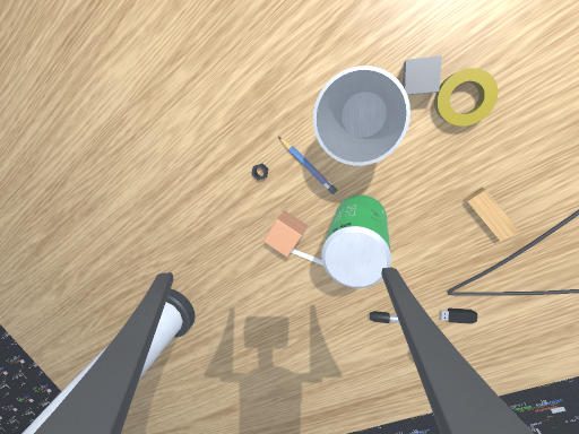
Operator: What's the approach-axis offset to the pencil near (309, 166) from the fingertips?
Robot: 10.5 inches
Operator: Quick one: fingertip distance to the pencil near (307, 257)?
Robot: 12.5 inches
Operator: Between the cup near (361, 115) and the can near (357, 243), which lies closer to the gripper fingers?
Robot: the can
